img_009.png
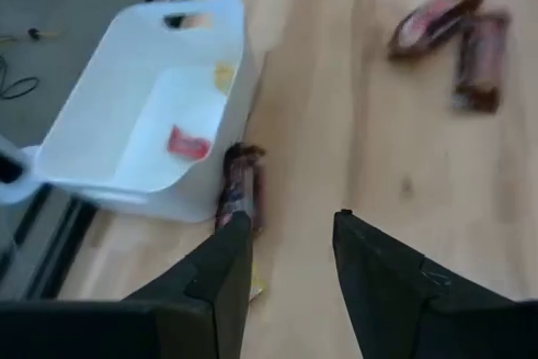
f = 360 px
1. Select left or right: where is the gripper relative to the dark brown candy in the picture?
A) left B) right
A
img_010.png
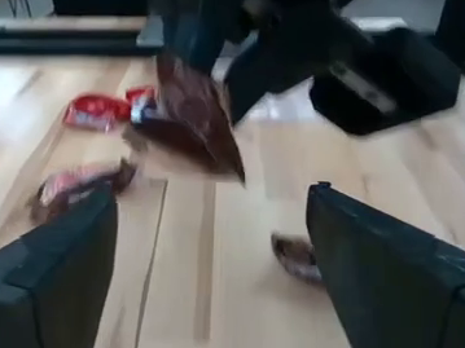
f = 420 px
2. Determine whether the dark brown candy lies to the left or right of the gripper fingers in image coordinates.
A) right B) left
B
